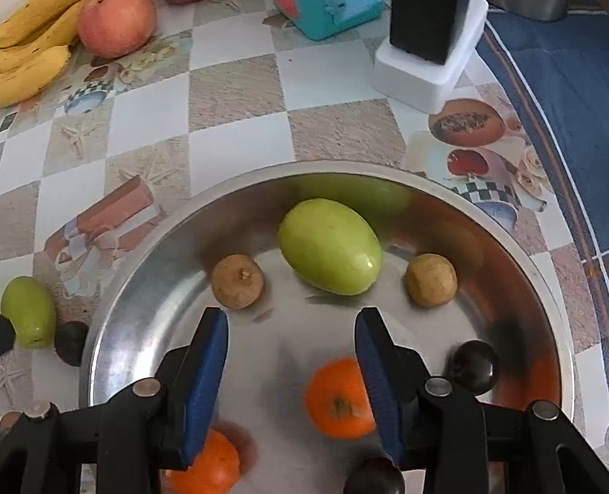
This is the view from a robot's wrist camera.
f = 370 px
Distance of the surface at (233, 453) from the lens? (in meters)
~0.150 m
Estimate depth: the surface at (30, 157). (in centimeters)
~24.3 cm
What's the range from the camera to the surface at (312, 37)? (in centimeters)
~24.1 cm
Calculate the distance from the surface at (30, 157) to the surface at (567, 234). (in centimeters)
~39.5 cm
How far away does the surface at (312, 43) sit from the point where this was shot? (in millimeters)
~244 mm
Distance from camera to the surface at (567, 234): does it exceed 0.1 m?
Yep
